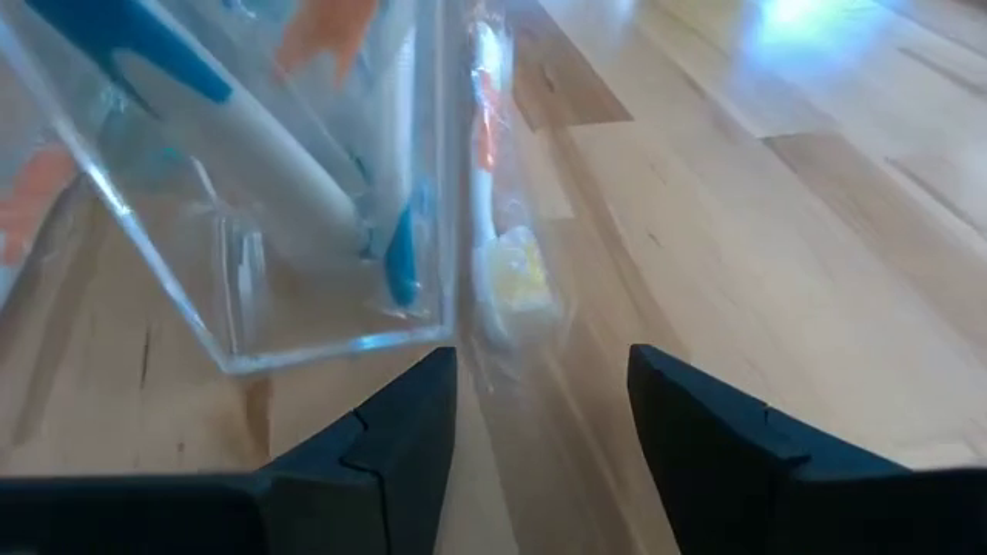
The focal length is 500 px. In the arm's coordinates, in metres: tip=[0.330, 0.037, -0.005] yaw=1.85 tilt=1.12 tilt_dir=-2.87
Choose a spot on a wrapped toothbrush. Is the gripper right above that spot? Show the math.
Wrapped toothbrush: pixel (497, 262)
Where the gripper would land: (548, 380)
Offset right in the picture ≈ -0.012 m
Offset up in the picture ≈ 0.034 m
Picture right, in the arm's axes = (cos(yaw), sin(yaw)) = (cos(1.85), sin(1.85)) = (-0.276, 0.961)
Picture up, in the arm's axes = (-sin(yaw), cos(yaw)) = (-0.961, -0.276)
Move = offset right × picture right + offset up × picture up = -0.012 × (-0.276, 0.961) + 0.034 × (-0.961, -0.276) = (-0.029, -0.021) m
Target = tip + move = (0.330, 0.037) + (-0.029, -0.021) = (0.301, 0.016) m
Length of the move = √((-0.029)² + (-0.021)²) = 0.036 m
Lined up (within 0.02 m)? 0.036 ≥ 0.02, so no
